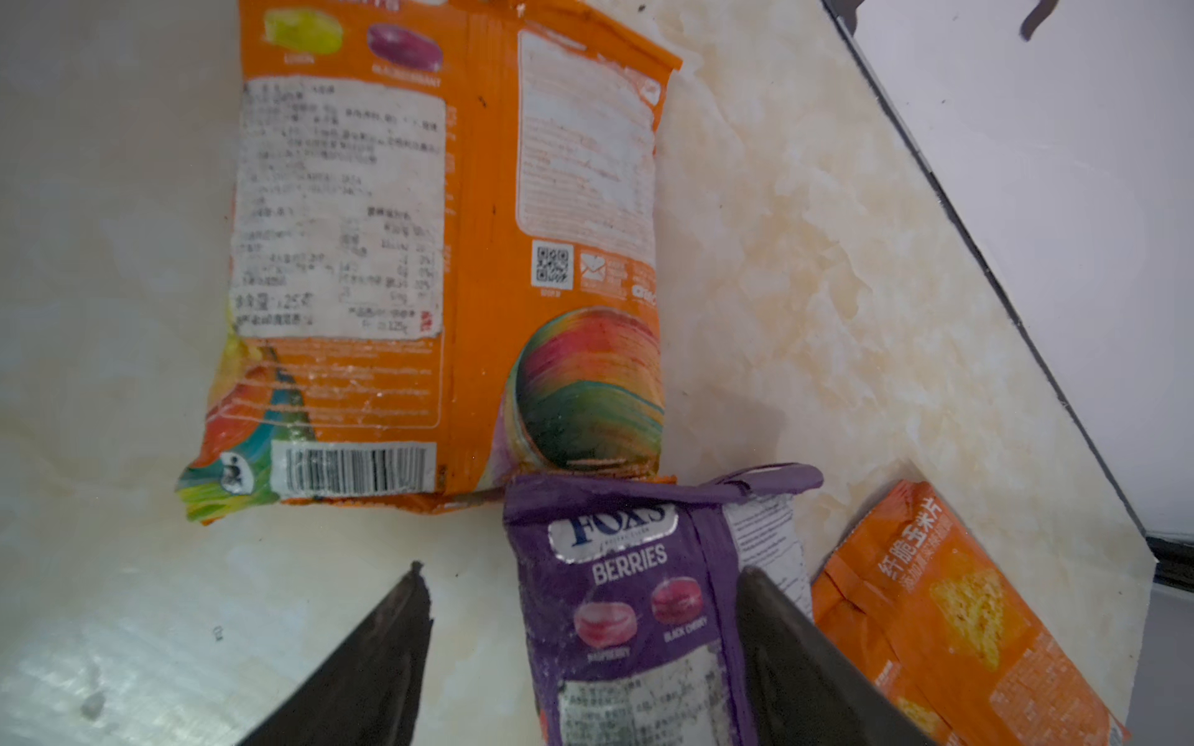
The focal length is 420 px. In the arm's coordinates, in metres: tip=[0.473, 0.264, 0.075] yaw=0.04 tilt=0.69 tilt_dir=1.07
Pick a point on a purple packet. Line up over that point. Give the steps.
Purple packet: pixel (632, 555)
Going straight down, the gripper lands at: (543, 560)
Gap right in the picture ~ 0.026 m
Gap up in the picture ~ -0.002 m
Picture right, in the arm's axes = (cos(yaw), sin(yaw)) = (cos(0.04), sin(0.04)) = (0.999, 0.040)
Picture up, in the arm's axes = (-sin(yaw), cos(yaw)) = (-0.040, 0.999)
Move = gap right * picture right + gap up * picture up = 0.026 * (0.999, 0.040) + (-0.002) * (-0.040, 0.999) = (0.026, -0.001) m
Target = tip + move = (0.473, 0.264) + (0.026, -0.001) = (0.499, 0.263) m
Length of the move = sqrt(0.026**2 + (-0.001)**2) = 0.026 m
Lined up to begin with (within 0.02 m)? 0.026 >= 0.02, so no
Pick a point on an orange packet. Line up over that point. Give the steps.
Orange packet: pixel (441, 350)
Going straight down, the gripper lands at: (543, 560)
Gap right in the picture ~ -0.029 m
Gap up in the picture ~ 0.051 m
Picture right, in the arm's axes = (cos(yaw), sin(yaw)) = (cos(0.04), sin(0.04)) = (0.999, 0.040)
Picture up, in the arm's axes = (-sin(yaw), cos(yaw)) = (-0.040, 0.999)
Move = gap right * picture right + gap up * picture up = -0.029 * (0.999, 0.040) + 0.051 * (-0.040, 0.999) = (-0.031, 0.050) m
Target = tip + move = (0.473, 0.264) + (-0.031, 0.050) = (0.442, 0.314) m
Length of the move = sqrt((-0.031)**2 + 0.050**2) = 0.059 m
Lined up to begin with (within 0.02 m)? 0.059 >= 0.02, so no
